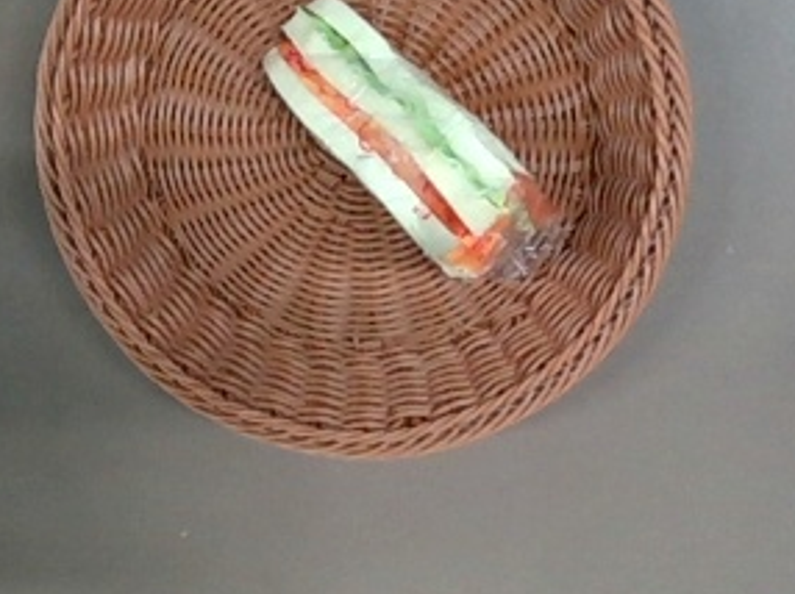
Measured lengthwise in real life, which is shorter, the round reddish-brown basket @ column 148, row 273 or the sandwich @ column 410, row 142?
the sandwich
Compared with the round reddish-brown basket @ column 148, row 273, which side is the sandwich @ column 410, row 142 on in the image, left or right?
right
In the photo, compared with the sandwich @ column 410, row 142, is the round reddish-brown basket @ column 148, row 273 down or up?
down
